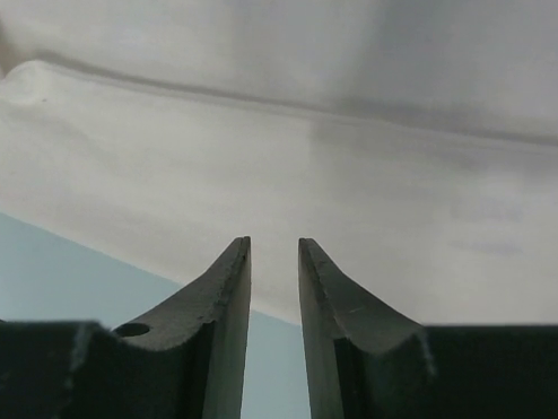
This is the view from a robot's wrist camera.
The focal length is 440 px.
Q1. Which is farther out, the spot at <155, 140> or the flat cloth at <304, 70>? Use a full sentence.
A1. Given the spot at <155, 140> and the flat cloth at <304, 70>, the farther one from the lens is the spot at <155, 140>.

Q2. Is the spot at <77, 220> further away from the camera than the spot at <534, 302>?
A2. Yes

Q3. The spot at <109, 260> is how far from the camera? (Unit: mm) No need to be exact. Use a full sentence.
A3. As far as I can tell, the spot at <109, 260> is 319 mm from the camera.

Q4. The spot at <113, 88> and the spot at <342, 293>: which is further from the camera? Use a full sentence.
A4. In terms of distance to the camera, between the spot at <113, 88> and the spot at <342, 293> the larger belongs to the spot at <113, 88>.

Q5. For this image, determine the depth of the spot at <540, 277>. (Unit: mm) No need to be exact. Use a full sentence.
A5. The spot at <540, 277> appears at a camera distance of 204 mm.

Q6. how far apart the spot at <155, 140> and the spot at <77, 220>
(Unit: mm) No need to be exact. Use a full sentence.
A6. The real-world distance between the spot at <155, 140> and the spot at <77, 220> is approximately 110 mm.

